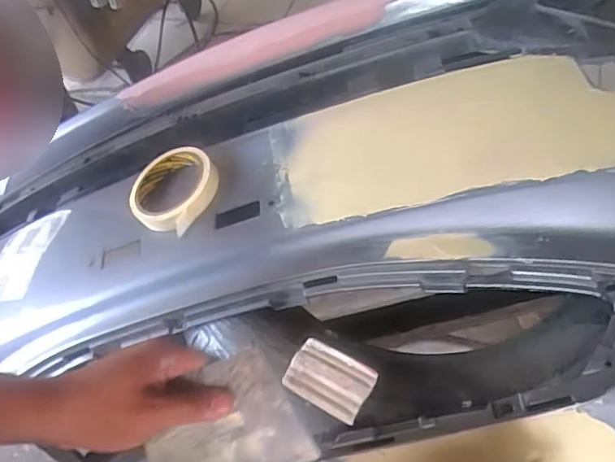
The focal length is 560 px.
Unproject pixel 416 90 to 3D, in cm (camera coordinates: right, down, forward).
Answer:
(11.0, -14.2, 56.5)

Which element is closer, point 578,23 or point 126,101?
point 578,23

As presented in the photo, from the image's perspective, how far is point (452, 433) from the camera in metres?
0.427

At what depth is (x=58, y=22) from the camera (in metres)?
1.947

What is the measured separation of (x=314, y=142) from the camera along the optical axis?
1.881ft

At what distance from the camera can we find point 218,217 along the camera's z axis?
55.4 cm

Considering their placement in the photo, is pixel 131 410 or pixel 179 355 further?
pixel 179 355

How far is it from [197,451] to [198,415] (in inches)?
1.69

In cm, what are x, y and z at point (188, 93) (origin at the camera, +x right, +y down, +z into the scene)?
(-16.2, -18.7, 75.6)

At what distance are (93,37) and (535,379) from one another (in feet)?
6.341

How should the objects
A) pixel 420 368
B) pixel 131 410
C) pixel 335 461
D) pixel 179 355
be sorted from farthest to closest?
pixel 420 368 > pixel 335 461 > pixel 179 355 > pixel 131 410

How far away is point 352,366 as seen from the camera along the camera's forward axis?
0.471 m

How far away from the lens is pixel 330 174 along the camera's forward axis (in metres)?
0.537

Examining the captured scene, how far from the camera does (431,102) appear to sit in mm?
549

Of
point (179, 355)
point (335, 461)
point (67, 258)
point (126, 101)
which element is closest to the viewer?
point (179, 355)

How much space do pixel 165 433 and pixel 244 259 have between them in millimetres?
177

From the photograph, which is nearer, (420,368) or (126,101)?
(420,368)

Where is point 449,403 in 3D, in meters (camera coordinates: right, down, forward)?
(0.118, 0.143, 0.463)

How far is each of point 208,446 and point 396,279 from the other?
0.676ft

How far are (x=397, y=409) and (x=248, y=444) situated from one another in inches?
5.29

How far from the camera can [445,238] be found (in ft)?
1.563

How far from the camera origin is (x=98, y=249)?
611 mm

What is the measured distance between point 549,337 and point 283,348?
24.1cm
